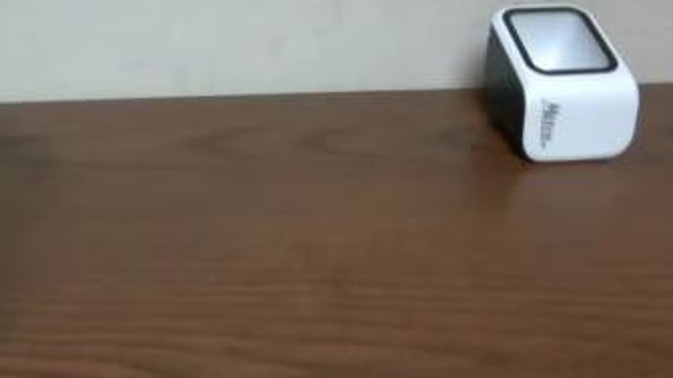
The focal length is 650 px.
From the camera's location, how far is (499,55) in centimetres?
54.3

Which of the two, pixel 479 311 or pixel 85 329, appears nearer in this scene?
pixel 85 329

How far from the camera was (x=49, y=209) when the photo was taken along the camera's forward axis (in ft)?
1.465

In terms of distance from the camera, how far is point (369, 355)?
0.339 m

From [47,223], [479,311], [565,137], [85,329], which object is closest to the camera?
[85,329]

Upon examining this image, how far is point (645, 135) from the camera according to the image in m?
0.567

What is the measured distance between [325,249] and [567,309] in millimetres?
146

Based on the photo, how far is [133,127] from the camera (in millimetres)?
561

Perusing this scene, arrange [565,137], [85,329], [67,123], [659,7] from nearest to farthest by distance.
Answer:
[85,329], [565,137], [67,123], [659,7]

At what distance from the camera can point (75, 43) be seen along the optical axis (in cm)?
58.9

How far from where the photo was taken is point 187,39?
59.8 centimetres

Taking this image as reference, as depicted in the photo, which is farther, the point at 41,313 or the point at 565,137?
the point at 565,137

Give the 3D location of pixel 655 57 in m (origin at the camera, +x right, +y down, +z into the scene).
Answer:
(0.306, -0.127, 0.653)

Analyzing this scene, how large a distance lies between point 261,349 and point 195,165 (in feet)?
0.688

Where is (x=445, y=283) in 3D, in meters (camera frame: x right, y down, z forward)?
(0.063, 0.056, 0.391)

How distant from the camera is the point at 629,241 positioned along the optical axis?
434 mm

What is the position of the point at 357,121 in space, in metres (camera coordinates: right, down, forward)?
(0.017, -0.060, 0.580)

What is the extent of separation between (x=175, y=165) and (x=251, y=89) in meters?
0.153

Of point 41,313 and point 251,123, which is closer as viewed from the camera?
point 41,313

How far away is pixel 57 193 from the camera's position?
465 mm

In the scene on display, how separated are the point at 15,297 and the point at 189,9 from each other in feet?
1.049

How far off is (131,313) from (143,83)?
0.318 metres

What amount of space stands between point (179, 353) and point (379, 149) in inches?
10.29
